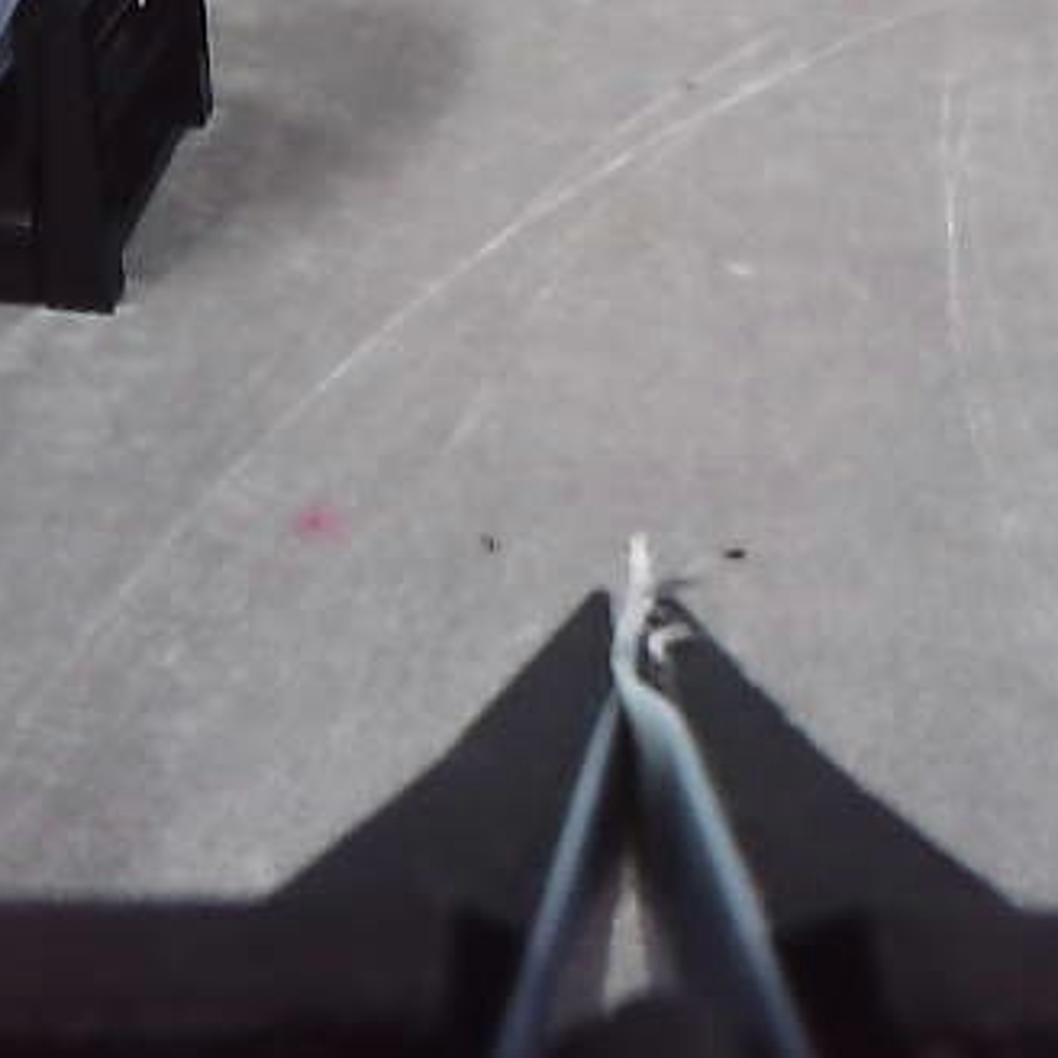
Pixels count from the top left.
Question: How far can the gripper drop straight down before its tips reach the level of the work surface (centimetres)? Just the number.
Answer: 11.5

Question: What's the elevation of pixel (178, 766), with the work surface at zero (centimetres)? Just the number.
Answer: 0.0

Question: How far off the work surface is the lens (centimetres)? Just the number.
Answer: 21.1

